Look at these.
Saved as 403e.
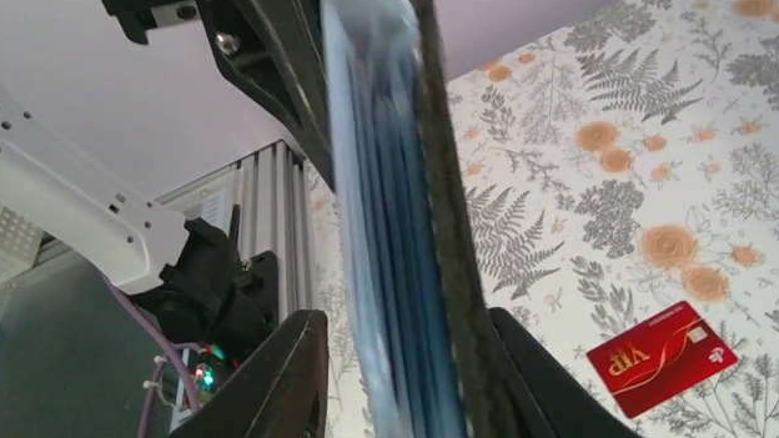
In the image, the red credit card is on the right.
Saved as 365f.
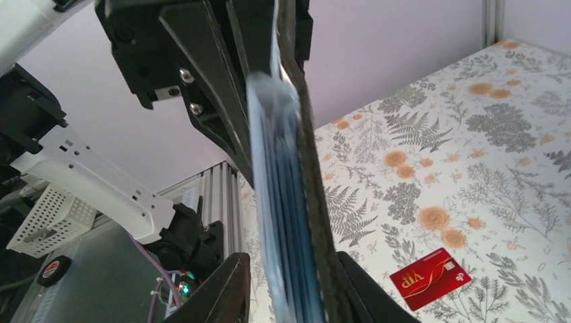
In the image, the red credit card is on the right.
